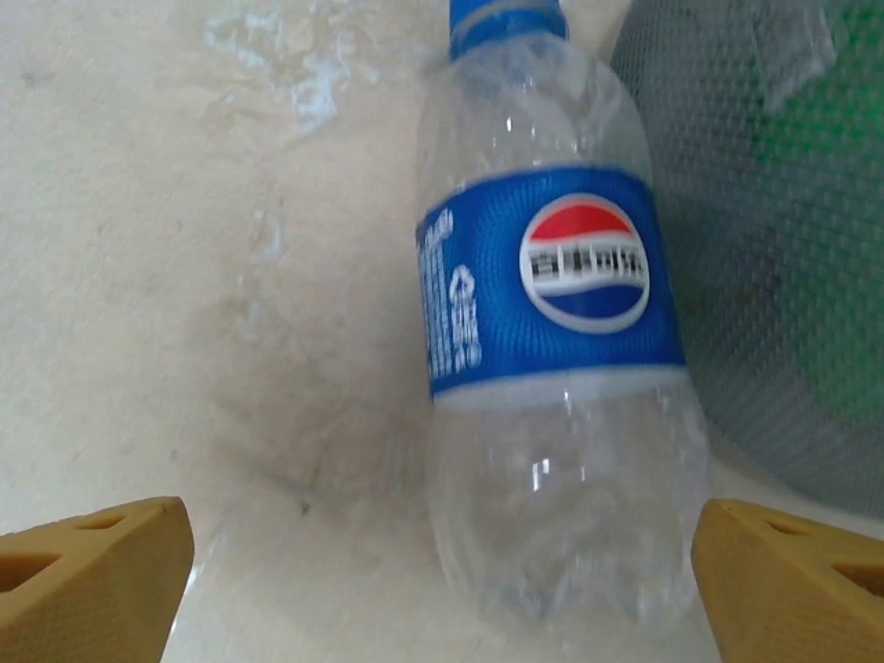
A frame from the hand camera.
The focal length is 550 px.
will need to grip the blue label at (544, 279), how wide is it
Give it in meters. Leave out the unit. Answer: 0.050
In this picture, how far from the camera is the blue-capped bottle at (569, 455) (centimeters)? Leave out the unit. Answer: 9.9
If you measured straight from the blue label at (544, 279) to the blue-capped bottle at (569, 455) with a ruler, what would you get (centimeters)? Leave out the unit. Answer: 3.3
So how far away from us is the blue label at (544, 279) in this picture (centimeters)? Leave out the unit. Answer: 10.2
